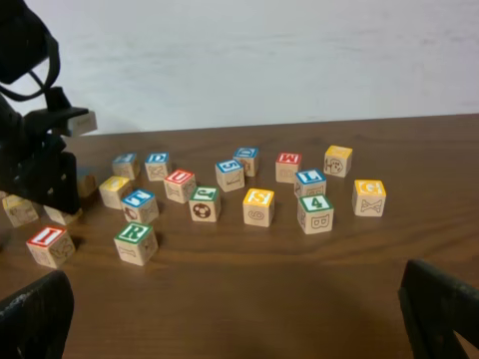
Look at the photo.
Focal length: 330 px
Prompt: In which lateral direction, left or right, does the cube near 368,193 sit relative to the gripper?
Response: right

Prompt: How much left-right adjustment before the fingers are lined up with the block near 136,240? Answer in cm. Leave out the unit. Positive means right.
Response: -9.3

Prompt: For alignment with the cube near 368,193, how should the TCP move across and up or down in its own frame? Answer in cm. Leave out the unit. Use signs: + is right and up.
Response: 15.2, -9.2

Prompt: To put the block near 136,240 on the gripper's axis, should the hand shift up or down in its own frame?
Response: down

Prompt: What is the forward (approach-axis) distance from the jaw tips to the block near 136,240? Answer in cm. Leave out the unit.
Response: 19.2

